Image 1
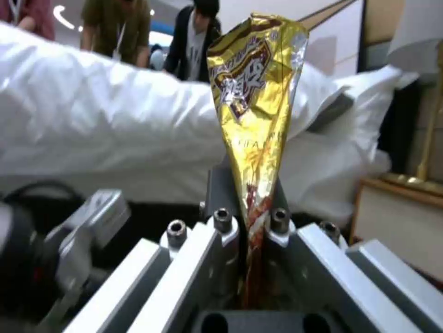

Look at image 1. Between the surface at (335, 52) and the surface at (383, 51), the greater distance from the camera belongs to the surface at (335, 52).
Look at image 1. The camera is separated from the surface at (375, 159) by 32.4 inches.
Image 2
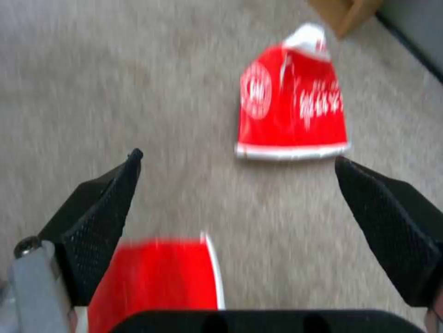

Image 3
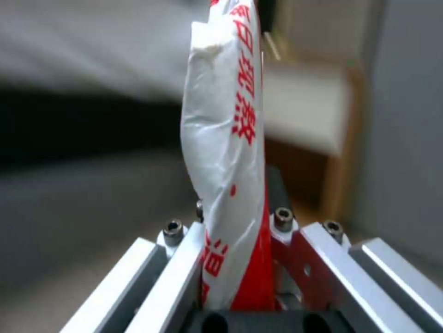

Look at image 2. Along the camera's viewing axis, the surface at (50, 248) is 2.6 inches out.
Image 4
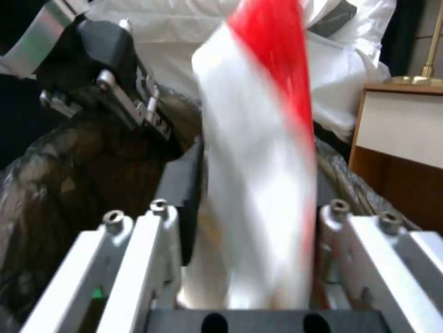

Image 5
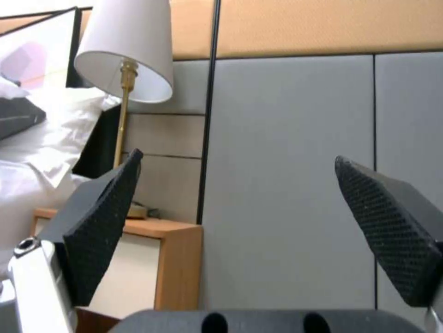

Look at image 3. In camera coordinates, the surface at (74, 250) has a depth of 18.2 inches.
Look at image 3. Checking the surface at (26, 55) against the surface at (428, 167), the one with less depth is the surface at (26, 55).
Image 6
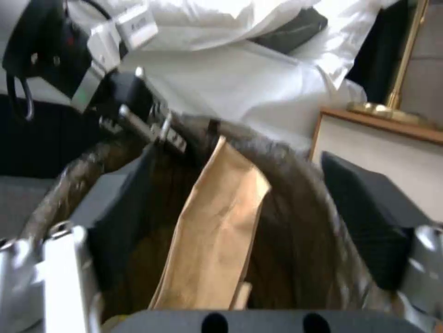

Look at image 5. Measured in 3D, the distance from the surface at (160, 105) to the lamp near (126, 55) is 11.4 inches.
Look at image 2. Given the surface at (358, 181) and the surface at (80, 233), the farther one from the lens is the surface at (358, 181).
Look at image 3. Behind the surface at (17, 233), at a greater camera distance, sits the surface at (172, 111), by 10.6 inches.
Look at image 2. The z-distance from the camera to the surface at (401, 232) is 3.1 inches.
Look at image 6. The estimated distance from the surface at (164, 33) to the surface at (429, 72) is 30.9 inches.
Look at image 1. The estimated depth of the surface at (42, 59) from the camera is 14.9 inches.
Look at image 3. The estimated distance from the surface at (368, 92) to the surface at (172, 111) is 24.9 inches.
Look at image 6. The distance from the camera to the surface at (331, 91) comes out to 26.7 inches.
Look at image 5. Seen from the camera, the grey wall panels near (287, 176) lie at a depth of 29.1 inches.
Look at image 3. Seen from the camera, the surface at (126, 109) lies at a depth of 22.9 inches.
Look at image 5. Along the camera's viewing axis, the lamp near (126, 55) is 23.2 inches out.
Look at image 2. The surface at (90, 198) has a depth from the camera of 3.3 inches.
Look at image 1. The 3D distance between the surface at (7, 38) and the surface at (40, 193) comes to 8.5 inches.
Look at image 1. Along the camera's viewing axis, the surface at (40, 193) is 17.5 inches out.
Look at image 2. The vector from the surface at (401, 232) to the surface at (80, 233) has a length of 4.4 inches.
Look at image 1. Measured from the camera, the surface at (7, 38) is 14.2 inches away.
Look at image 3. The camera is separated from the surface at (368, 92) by 28.4 inches.
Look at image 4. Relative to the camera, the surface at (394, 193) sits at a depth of 36.4 inches.
